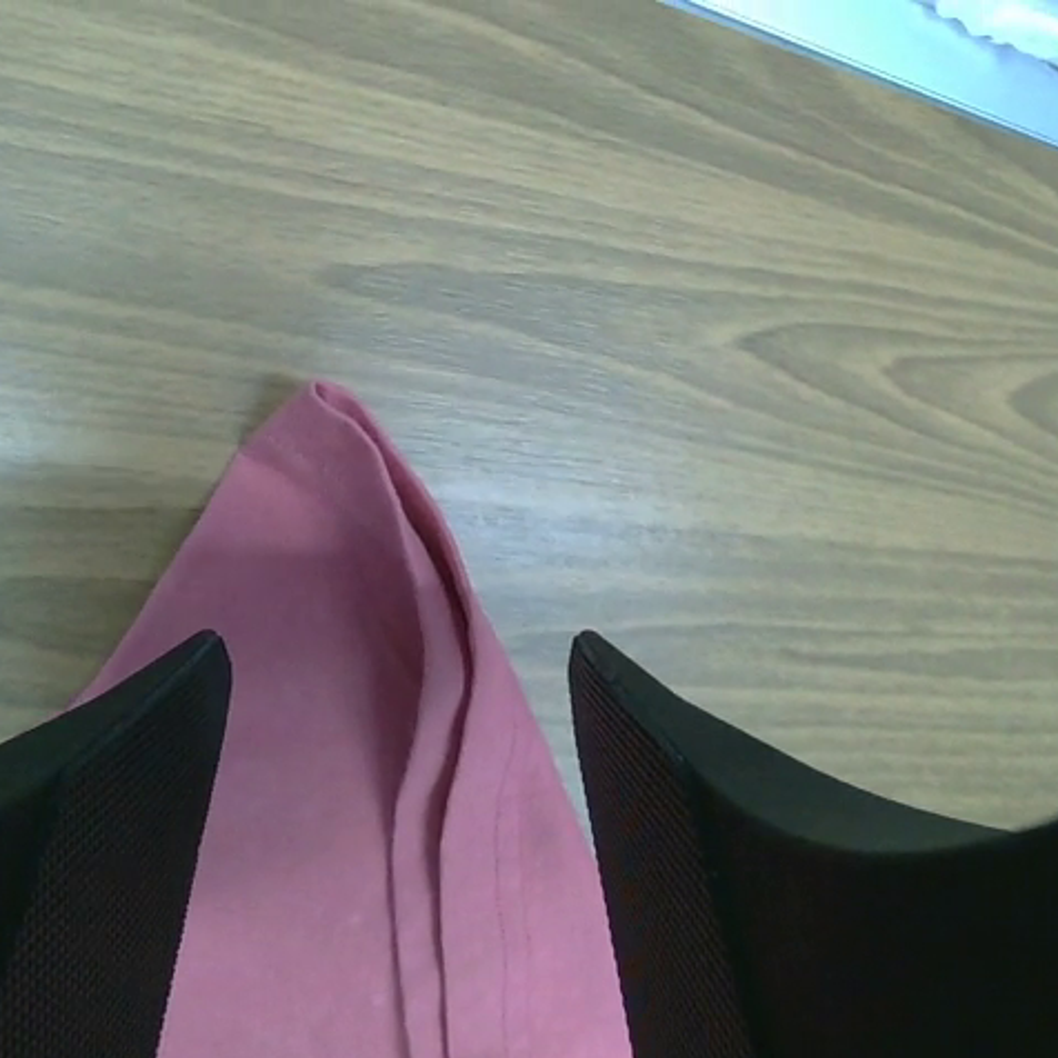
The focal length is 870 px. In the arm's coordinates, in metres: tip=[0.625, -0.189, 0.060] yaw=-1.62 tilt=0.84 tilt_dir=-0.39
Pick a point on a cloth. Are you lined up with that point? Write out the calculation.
Cloth: pixel (396, 905)
Where the gripper would land, going straight down: (349, 624)
Error right in the picture ≈ 0.010 m
Error up in the picture ≈ -0.064 m
Picture right, in the arm's axes = (cos(yaw), sin(yaw)) = (cos(-1.62), sin(-1.62)) = (-0.049, -0.999)
Picture up, in the arm's axes = (-sin(yaw), cos(yaw)) = (0.999, -0.049)
Move = error right * picture right + error up * picture up = 0.010 * (-0.049, -0.999) + (-0.064) * (0.999, -0.049) = (-0.064, -0.007) m
Goal = tip + move = (0.625, -0.189) + (-0.064, -0.007) = (0.561, -0.196) m
Distance to move = sqrt((-0.064)^2 + (-0.007)^2) = 0.064 m
Lined up (within 0.02 m)? 0.064 >= 0.02, so no
